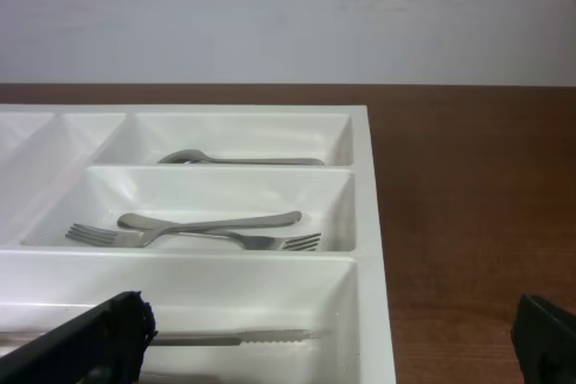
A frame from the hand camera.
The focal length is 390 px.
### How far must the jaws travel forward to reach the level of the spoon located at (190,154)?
0.321 m

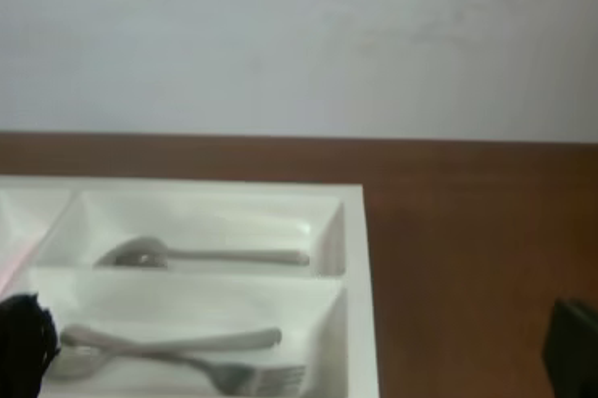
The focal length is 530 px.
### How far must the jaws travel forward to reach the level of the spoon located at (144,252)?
0.299 m

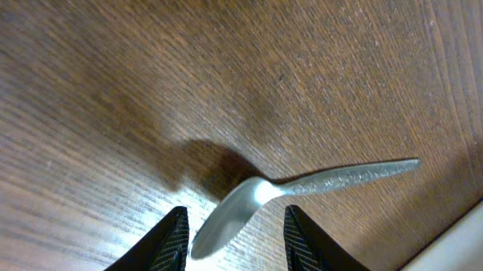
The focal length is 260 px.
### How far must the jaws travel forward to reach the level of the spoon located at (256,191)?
0.019 m

